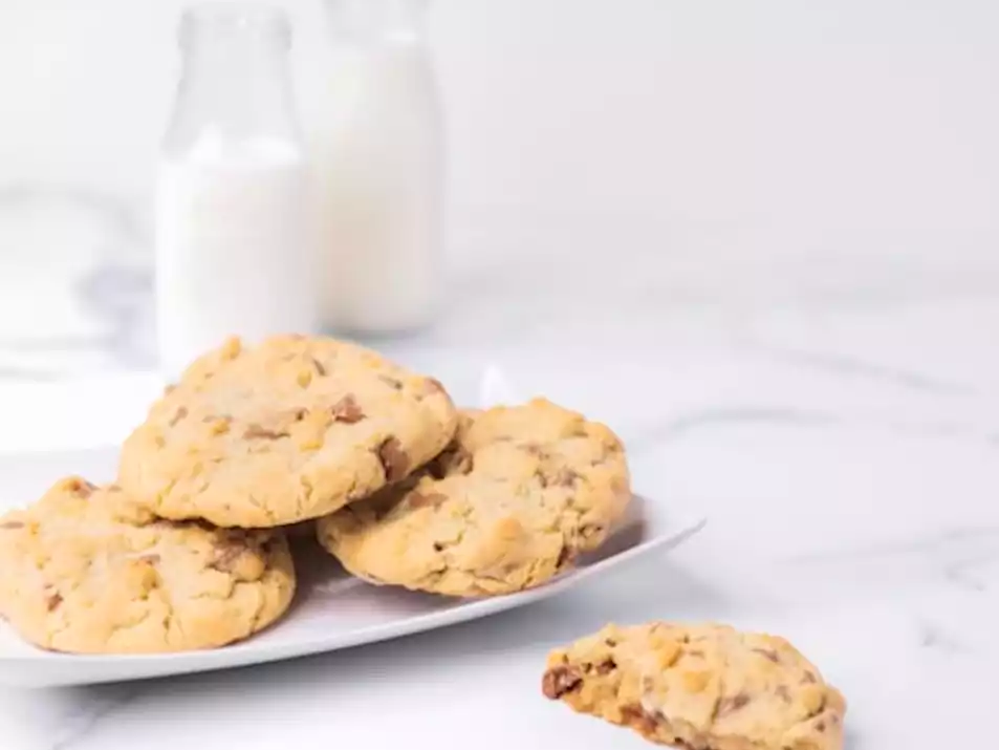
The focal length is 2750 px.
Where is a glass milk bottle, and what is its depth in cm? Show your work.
Location: (233, 190)
Edge pixels: (219, 343), (238, 7)
Size in the image = sqrt((238 - 219)**2 + (343 - 7)**2) = 337 px
Real size ~ 12.9 cm
Depth = focal length * real size / size in the image = 2750 * 12.9 / 337 = 105.3 cm
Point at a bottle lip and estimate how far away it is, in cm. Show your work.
Location: (234, 25)
Edge pixels: (178, 23), (291, 26)
Size in the image = sqrt((291 - 178)**2 + (26 - 23)**2) = 113 px
Real size ~ 4.2 cm
Depth = focal length * real size / size in the image = 2750 * 4.2 / 113 = 102.2 cm
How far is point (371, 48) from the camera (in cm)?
111.3
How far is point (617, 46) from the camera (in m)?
1.36
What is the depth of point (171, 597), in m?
0.81
